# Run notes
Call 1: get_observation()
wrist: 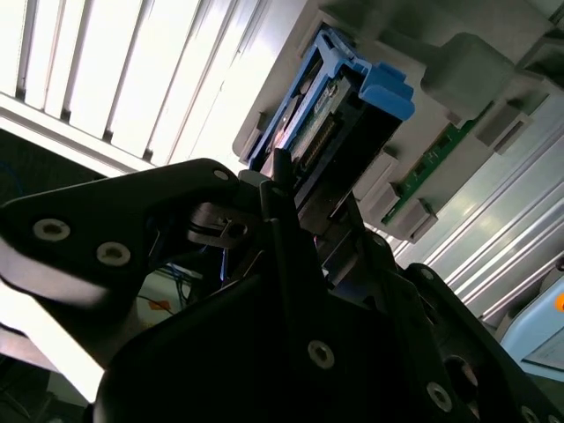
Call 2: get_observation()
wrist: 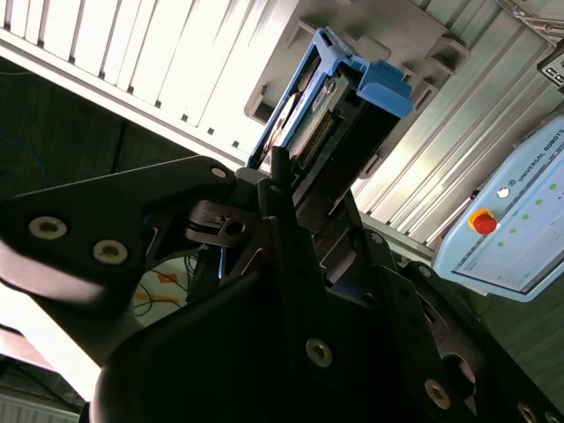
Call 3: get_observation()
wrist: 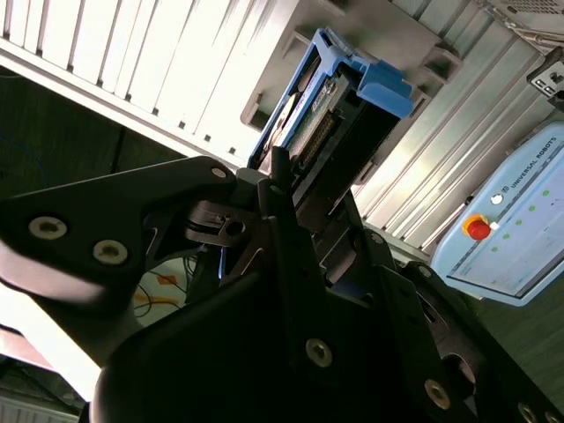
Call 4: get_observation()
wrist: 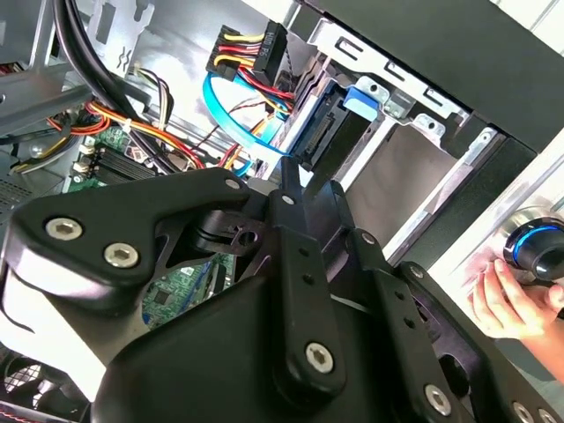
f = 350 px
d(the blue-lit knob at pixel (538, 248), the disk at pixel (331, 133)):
0.299 m
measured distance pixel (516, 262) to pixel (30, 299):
0.434 m
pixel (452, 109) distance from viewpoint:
0.159 m
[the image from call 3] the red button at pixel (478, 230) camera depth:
0.505 m
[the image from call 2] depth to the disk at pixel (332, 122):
0.128 m
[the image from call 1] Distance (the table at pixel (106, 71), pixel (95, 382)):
0.302 m
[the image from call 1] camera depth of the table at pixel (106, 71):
0.297 m
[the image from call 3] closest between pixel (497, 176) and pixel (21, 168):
pixel (497, 176)
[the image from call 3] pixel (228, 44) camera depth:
0.439 m
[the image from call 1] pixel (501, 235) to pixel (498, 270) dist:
0.053 m
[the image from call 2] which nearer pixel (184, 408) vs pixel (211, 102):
pixel (184, 408)
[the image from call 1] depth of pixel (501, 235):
0.368 m
